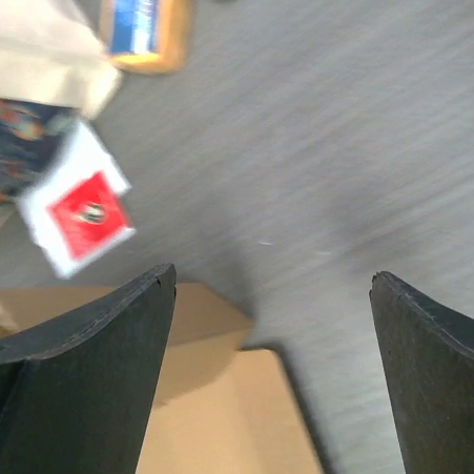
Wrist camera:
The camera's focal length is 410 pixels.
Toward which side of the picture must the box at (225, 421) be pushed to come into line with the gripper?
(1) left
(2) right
(2) right
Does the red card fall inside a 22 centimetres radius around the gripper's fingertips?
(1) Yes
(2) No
(2) No
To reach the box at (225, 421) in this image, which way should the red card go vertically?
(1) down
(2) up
(1) down
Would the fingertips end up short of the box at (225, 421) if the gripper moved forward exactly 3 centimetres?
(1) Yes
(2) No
(2) No
